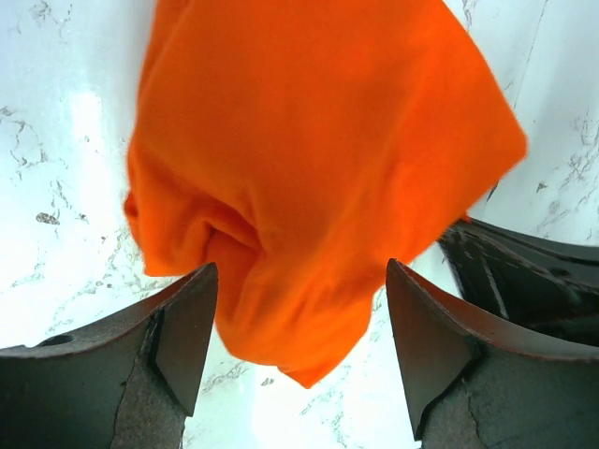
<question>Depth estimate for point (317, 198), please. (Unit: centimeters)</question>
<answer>Maybe 17.6 centimeters.</answer>
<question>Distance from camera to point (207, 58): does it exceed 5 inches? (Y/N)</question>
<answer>Y</answer>
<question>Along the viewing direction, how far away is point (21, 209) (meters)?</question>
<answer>That's 0.183 meters.</answer>
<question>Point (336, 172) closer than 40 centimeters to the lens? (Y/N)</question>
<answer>Y</answer>
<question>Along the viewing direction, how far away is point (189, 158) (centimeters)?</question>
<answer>About 17.0 centimeters from the camera.</answer>
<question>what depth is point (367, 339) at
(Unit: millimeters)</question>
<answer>Close to 303 millimeters.</answer>
